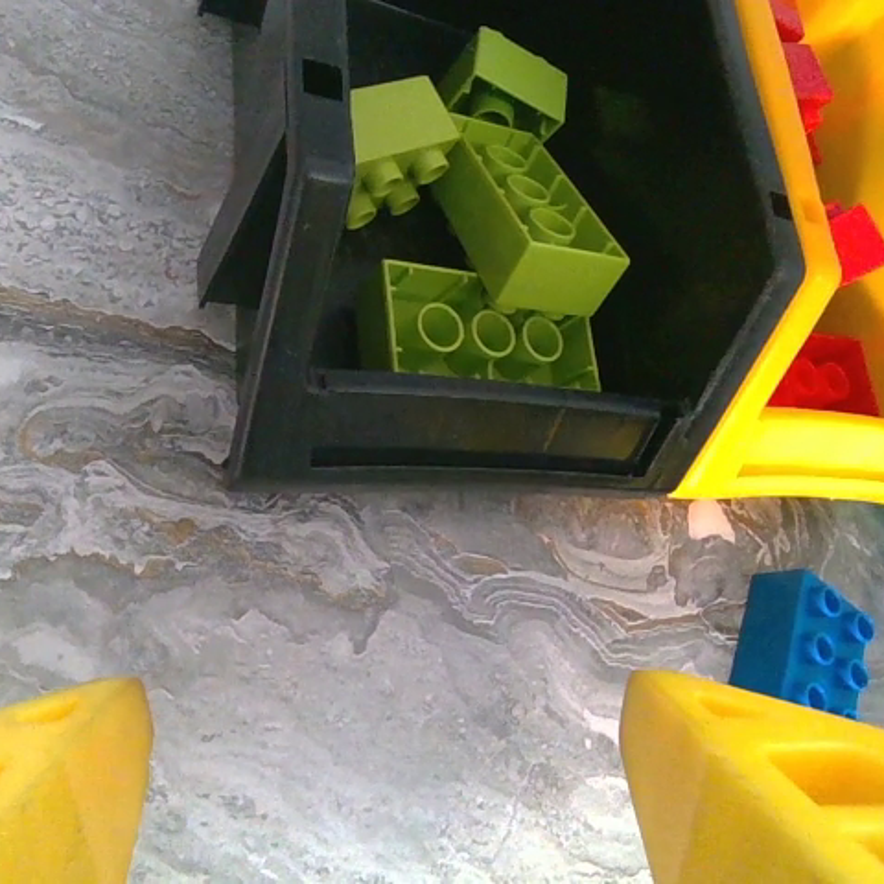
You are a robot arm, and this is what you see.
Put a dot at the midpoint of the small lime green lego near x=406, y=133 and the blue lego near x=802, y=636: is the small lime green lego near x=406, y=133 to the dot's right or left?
left
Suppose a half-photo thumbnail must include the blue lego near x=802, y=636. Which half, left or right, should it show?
right
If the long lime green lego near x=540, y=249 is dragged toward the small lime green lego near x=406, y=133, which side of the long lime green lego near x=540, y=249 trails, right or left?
right
